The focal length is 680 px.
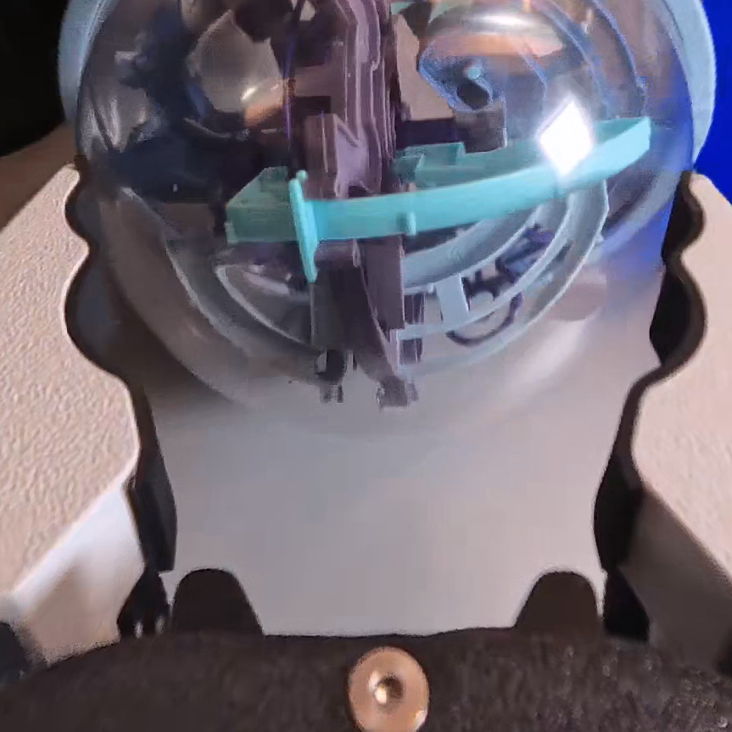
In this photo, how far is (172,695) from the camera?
5.7 centimetres

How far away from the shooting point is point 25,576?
67 mm

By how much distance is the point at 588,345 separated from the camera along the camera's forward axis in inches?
10.13

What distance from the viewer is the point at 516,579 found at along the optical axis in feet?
0.725

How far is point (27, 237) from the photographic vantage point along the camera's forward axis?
0.341ft

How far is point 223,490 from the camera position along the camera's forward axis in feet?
0.742

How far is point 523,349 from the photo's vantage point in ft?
0.485
